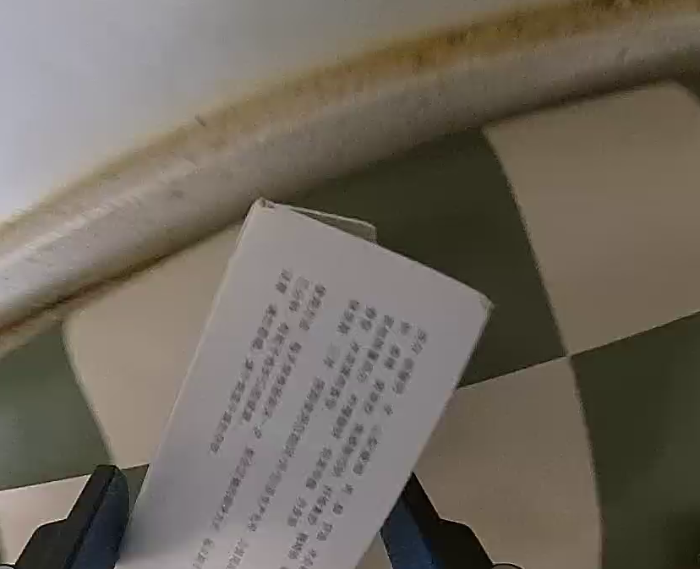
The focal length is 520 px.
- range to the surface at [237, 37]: 12 cm
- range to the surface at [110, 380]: 16 cm
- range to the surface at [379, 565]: 14 cm
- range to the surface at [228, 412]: 9 cm
